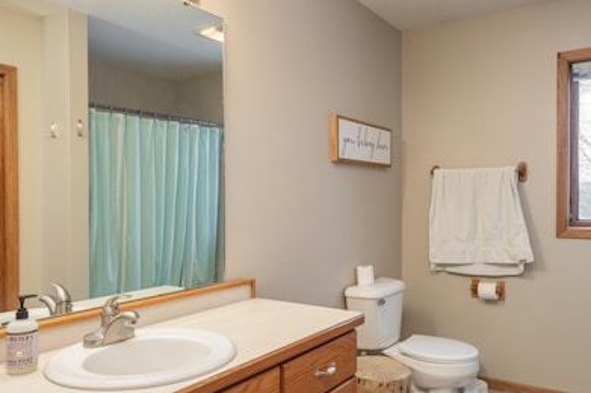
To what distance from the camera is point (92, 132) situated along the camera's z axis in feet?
5.16

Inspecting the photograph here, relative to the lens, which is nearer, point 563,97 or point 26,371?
point 26,371

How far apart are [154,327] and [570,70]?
8.84ft

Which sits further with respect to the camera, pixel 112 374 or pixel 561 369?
pixel 561 369

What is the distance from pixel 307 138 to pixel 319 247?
1.82 feet

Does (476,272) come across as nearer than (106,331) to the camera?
No

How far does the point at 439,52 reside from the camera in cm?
325

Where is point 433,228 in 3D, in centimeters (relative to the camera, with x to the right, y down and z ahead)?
(89, 21, 311)

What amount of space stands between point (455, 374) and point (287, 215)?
1.15 metres

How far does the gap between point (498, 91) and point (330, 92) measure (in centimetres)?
113

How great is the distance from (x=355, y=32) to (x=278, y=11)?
0.73 meters

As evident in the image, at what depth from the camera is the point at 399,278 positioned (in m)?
3.30

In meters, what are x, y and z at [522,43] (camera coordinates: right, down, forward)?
(1.36, -0.91, 2.95)

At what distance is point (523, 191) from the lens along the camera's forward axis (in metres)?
2.92

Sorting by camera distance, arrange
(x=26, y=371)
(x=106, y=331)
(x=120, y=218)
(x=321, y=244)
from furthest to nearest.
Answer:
(x=321, y=244) → (x=120, y=218) → (x=106, y=331) → (x=26, y=371)

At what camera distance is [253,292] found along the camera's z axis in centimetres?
202

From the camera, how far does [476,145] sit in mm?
3078

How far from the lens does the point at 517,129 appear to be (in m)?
2.94

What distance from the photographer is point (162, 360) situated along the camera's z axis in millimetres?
1392

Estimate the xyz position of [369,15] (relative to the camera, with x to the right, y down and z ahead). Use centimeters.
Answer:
(45, -108, 304)

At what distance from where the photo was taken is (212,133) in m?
1.95

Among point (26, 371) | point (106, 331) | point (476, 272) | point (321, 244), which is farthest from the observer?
point (476, 272)

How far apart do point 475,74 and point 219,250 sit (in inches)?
82.1
